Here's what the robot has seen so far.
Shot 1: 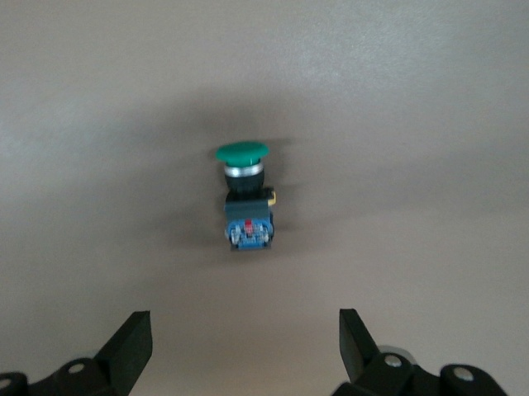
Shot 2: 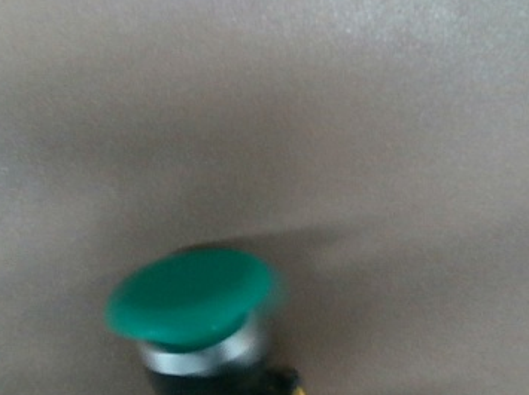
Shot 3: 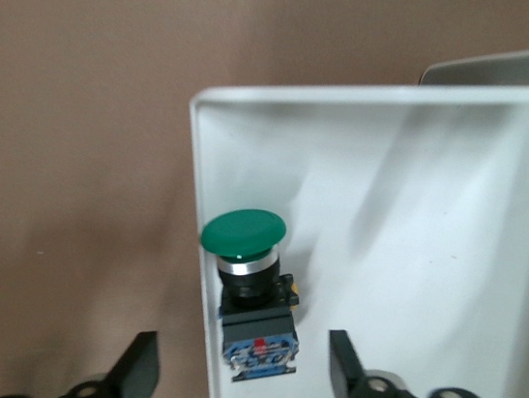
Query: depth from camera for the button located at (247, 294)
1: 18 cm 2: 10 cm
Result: 1
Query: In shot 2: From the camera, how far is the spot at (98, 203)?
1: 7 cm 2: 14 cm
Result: 2
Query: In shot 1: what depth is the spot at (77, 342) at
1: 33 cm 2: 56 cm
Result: 1
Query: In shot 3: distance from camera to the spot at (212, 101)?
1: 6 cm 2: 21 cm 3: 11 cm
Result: 2
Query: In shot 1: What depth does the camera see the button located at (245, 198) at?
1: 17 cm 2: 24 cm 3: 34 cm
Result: 2
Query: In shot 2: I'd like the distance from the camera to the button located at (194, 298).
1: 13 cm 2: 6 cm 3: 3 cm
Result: 1
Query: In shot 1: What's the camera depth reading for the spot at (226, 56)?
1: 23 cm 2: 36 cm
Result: 1
